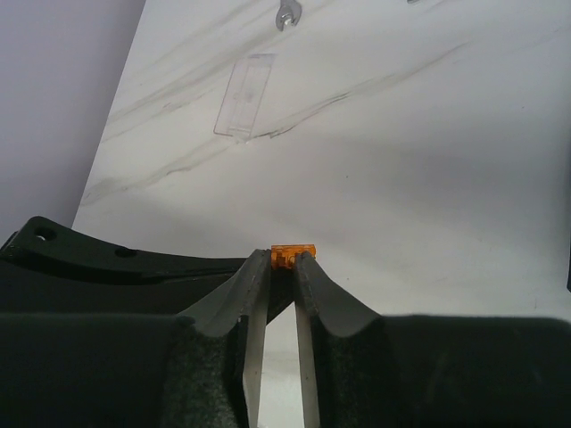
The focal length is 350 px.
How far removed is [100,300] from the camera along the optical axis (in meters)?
0.132

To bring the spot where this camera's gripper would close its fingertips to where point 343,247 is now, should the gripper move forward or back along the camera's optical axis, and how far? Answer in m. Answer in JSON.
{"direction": "forward", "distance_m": 0.157}

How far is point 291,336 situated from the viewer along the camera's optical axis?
1.050 feet

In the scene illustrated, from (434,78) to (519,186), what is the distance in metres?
0.111

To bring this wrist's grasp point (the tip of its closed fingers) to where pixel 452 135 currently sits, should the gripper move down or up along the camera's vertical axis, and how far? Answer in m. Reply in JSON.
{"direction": "up", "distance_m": 0.080}

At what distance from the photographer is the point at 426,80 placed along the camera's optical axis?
0.289 metres

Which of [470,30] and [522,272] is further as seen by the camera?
[470,30]

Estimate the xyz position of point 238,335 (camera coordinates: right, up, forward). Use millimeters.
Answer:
(-9, -22, 66)

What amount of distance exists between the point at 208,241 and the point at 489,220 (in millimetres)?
285

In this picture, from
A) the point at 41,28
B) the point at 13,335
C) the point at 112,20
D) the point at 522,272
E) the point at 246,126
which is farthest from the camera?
the point at 112,20

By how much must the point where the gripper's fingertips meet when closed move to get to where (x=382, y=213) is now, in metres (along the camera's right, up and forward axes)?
(0.084, 0.020, 0.142)

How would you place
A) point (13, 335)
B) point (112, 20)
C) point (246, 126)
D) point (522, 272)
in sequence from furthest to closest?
point (112, 20) > point (246, 126) > point (522, 272) > point (13, 335)

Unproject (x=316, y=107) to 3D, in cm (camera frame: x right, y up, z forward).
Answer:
(2.8, 10.9, 34.9)

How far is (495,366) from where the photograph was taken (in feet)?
0.100

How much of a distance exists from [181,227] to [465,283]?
1.064ft

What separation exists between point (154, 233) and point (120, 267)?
34.1 cm

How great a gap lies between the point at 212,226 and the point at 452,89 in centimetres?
27.7

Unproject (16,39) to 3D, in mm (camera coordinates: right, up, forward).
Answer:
(-406, 265, 520)

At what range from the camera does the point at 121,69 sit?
63.7cm

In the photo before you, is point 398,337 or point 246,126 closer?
point 398,337

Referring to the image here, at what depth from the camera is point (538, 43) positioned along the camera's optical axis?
0.247m

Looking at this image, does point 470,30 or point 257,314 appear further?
point 470,30

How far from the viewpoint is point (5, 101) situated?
20.80 inches

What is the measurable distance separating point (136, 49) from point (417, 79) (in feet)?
1.653

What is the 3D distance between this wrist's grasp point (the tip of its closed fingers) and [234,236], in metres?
0.240

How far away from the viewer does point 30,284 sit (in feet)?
0.411

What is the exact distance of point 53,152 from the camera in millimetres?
592
